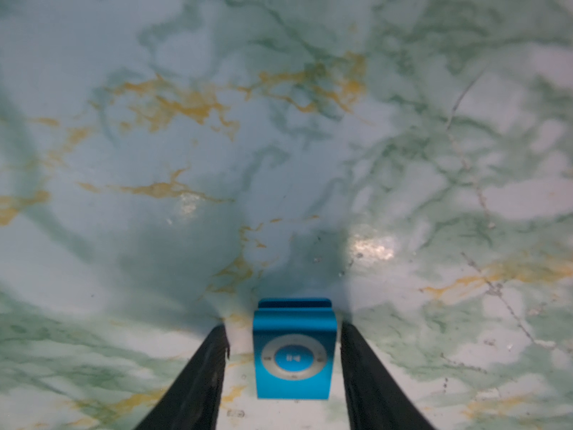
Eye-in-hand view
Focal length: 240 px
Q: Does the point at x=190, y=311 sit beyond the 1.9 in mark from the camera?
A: yes
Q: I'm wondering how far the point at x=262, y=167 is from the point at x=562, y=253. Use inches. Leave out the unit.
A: 4.1
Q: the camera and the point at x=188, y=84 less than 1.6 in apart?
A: no
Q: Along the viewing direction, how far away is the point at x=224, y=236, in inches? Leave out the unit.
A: 3.0
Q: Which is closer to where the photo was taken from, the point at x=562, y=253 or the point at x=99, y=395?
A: point at x=562, y=253
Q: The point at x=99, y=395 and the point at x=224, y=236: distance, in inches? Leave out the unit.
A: 4.1
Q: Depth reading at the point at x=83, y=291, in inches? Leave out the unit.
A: 3.4
